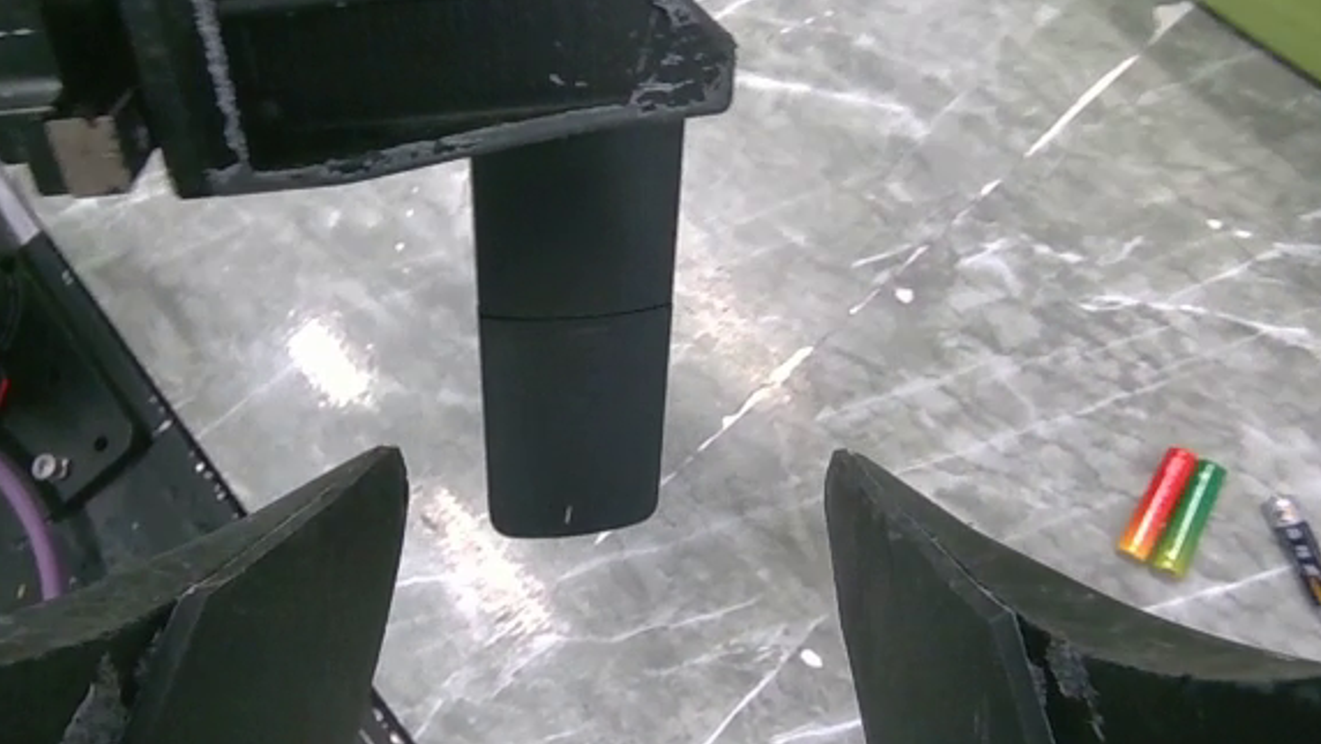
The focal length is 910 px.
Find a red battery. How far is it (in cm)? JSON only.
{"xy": [1167, 486], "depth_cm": 32.1}
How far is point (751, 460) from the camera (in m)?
0.349
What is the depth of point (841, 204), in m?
0.367
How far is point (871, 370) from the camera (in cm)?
35.1
